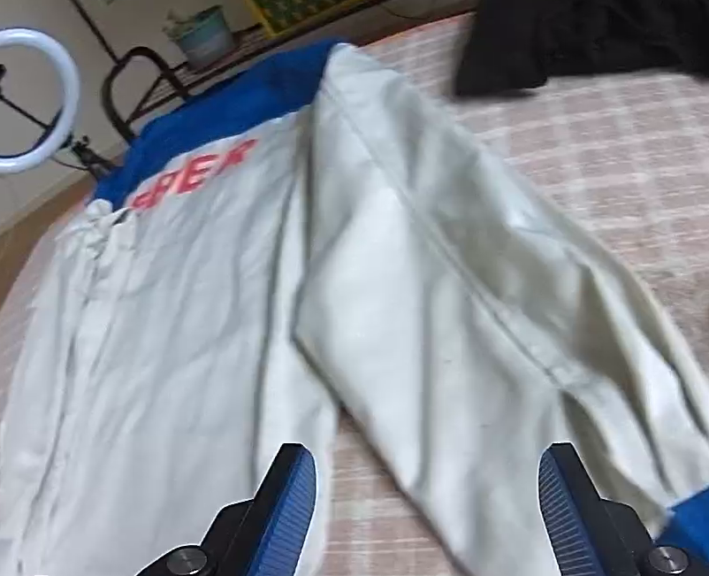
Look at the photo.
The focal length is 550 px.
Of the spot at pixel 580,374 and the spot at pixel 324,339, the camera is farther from the spot at pixel 324,339.
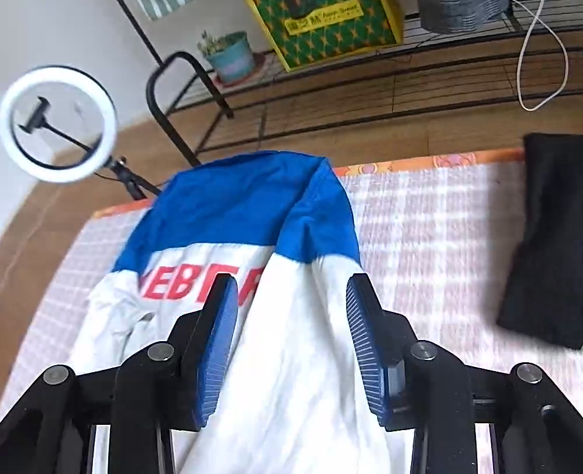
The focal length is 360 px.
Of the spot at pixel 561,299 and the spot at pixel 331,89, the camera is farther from the spot at pixel 331,89.
